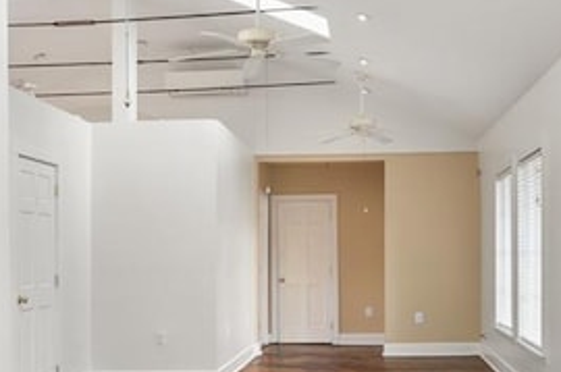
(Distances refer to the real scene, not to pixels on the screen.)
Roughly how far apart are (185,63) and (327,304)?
157 inches

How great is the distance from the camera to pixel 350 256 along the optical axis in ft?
34.5

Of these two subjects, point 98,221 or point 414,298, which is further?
point 414,298

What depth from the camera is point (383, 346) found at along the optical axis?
979 cm

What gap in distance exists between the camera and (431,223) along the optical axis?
9122 mm

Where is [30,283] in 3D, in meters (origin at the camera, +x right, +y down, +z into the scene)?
(-2.03, 0.81, 5.81)

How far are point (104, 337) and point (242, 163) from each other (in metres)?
2.66

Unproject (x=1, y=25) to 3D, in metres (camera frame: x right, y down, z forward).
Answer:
(-1.76, -1.00, 4.72)

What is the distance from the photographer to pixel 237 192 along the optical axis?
819 cm

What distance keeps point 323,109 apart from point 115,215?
3367 mm

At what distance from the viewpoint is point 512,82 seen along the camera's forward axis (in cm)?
612

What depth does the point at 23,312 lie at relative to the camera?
18.6 feet

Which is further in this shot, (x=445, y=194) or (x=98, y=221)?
(x=445, y=194)

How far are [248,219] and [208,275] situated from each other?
6.52ft

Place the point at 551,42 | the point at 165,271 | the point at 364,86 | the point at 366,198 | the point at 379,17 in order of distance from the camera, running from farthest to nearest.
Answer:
1. the point at 366,198
2. the point at 364,86
3. the point at 165,271
4. the point at 379,17
5. the point at 551,42

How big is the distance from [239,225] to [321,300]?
9.08ft

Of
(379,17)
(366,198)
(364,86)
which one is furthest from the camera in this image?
(366,198)

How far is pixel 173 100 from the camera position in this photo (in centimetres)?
978

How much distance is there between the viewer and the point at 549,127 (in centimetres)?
541

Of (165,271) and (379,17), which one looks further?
(165,271)

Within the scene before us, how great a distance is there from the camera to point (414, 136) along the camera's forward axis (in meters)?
9.18

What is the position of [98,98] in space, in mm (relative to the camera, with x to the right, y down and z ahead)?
(-2656, -1247, 10751)

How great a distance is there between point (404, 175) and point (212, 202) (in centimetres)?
319
